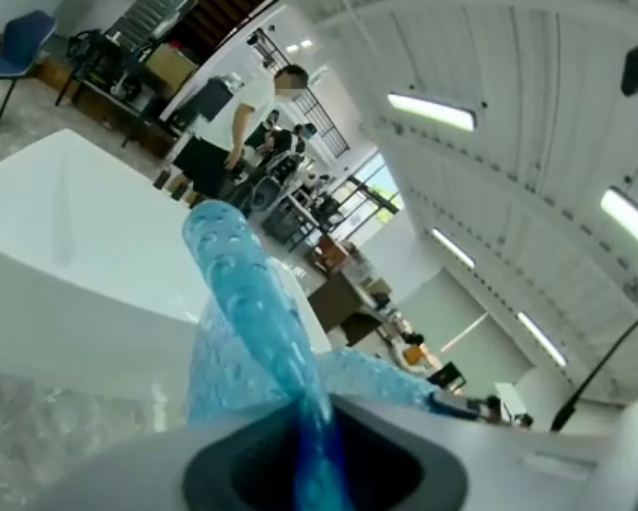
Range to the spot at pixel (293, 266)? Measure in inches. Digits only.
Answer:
153.1
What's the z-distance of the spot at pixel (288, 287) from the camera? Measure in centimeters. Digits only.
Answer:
143.4
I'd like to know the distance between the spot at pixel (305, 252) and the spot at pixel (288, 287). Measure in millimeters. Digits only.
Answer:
3764
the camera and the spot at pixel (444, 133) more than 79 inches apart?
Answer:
Yes.
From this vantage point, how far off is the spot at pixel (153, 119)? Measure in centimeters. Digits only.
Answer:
236.2
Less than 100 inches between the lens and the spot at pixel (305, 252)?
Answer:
No.
